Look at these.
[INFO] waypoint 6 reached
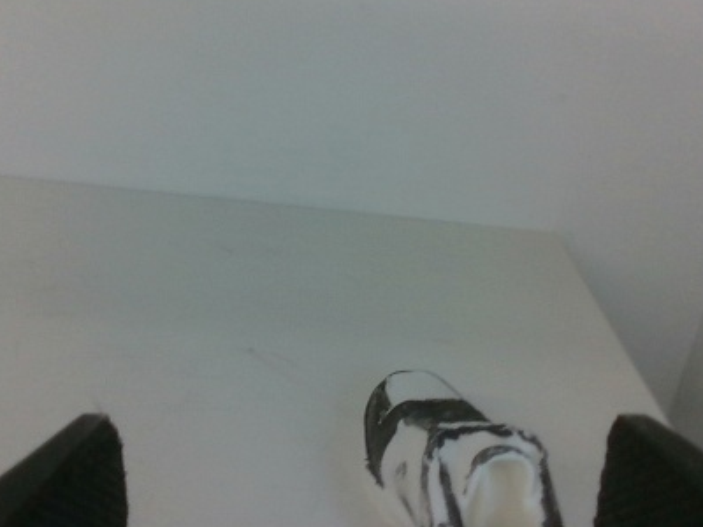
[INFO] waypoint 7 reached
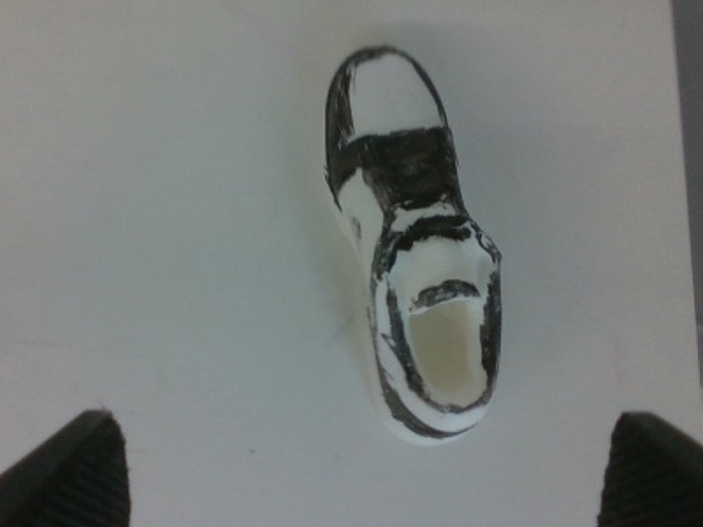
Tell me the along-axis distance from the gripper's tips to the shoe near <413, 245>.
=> Looks like 16.3 cm.
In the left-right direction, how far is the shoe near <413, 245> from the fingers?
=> 2.5 cm to the right.
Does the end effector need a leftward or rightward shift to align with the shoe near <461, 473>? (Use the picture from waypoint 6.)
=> Should be right.
